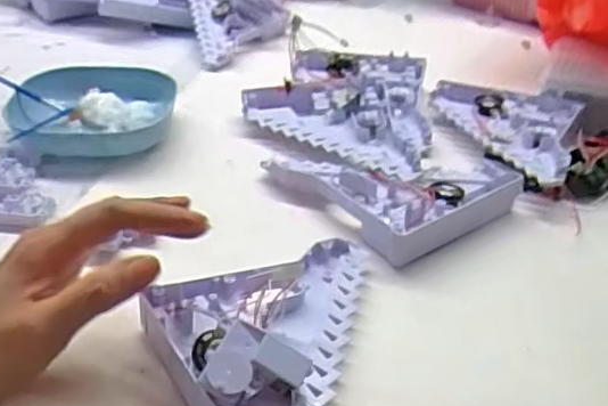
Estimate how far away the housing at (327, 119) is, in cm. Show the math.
Edges: (241, 105), (429, 120)
Real size ≈ 17.3 cm
Size in the image = √((429 − 241)² + (120 − 105)²) = 189 px
Focal length ≈ 650 px
Depth = focal length × real size / size in the image = 650 × 17.3 / 189 = 59.5 cm
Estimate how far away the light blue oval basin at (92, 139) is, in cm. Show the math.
Edges: (3, 109), (173, 109)
Real size ≈ 15.2 cm
Size in the image = 173 − 3 = 170 px
Depth = focal length × real size / size in the image = 650 × 15.2 / 170 = 58.1 cm
